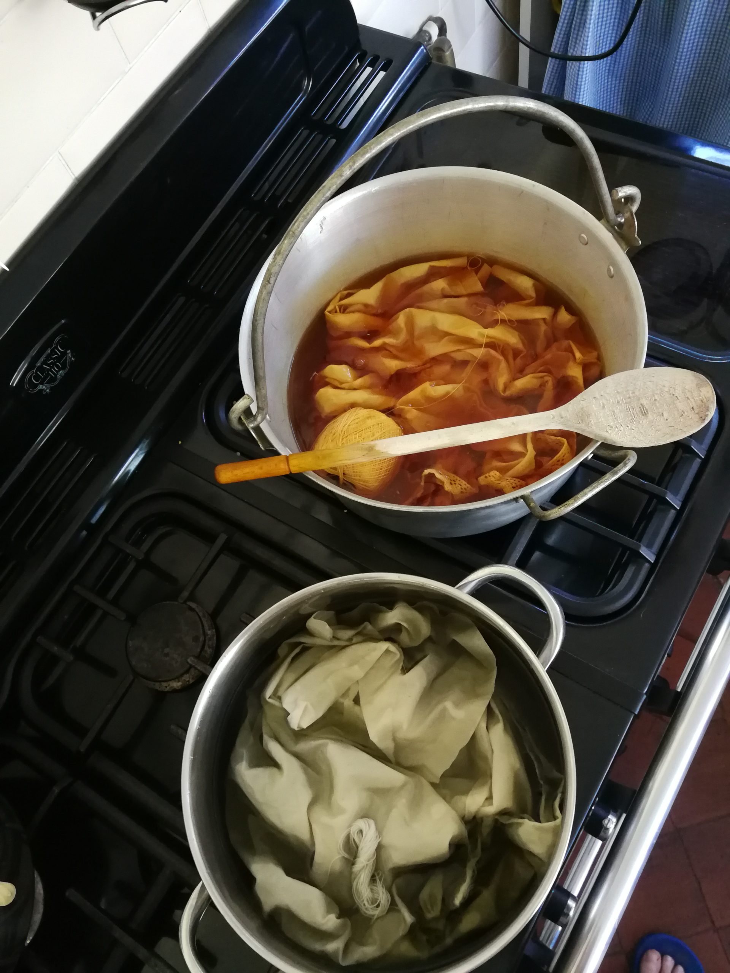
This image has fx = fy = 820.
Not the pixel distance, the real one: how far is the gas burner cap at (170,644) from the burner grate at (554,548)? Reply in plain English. The real-world distance between the gas burner cap at (170,644) and the burner grate at (554,548) is approximately 0.33 m.
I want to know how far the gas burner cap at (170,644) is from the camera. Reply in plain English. The gas burner cap at (170,644) lies at roughly 0.68 m from the camera.
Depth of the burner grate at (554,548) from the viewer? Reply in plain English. The photo places the burner grate at (554,548) at a depth of 0.71 m.
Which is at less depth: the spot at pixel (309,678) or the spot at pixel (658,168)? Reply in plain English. In the comparison between the spot at pixel (309,678) and the spot at pixel (658,168), the closer to the camera is the spot at pixel (309,678).
